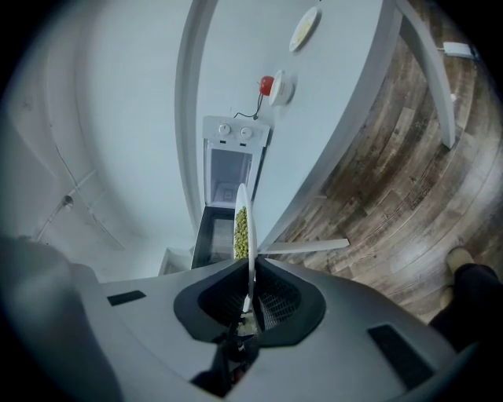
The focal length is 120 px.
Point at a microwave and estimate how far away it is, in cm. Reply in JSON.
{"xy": [234, 143], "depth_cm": 44.1}
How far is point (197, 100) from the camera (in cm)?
86.8
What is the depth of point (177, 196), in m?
1.454
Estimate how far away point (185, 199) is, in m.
1.507
